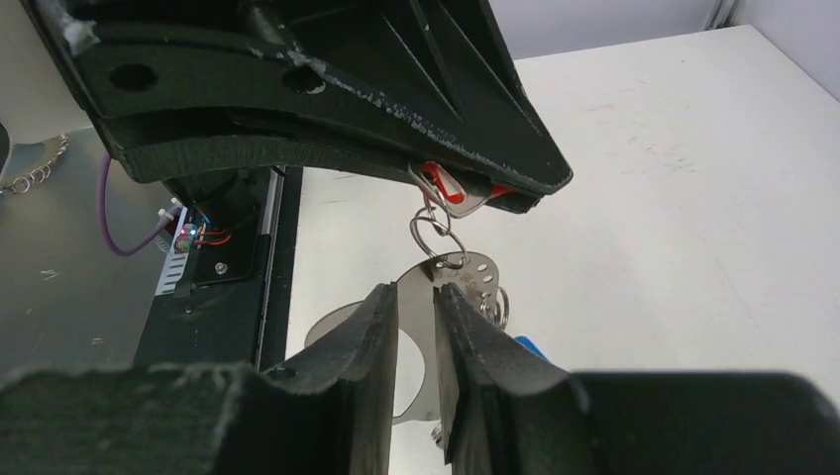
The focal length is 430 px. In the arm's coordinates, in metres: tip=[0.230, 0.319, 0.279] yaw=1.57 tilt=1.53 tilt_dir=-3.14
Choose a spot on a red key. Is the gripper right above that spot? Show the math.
Red key: pixel (440, 184)
Where the gripper would land: (448, 448)
Offset right in the picture ~ 0.014 m
Offset up in the picture ~ 0.012 m
Picture right, in the arm's axes = (cos(yaw), sin(yaw)) = (cos(1.57), sin(1.57)) = (0.001, 1.000)
Picture up, in the arm's axes = (-sin(yaw), cos(yaw)) = (-1.000, 0.001)
Move = offset right * picture right + offset up * picture up = 0.014 * (0.001, 1.000) + 0.012 * (-1.000, 0.001) = (-0.012, 0.014) m
New position = tip + move = (0.230, 0.319) + (-0.012, 0.014) = (0.218, 0.333) m
Length of the move = sqrt((-0.012)**2 + 0.014**2) = 0.018 m
Lined up (within 0.02 m)? 0.018 < 0.02, so yes
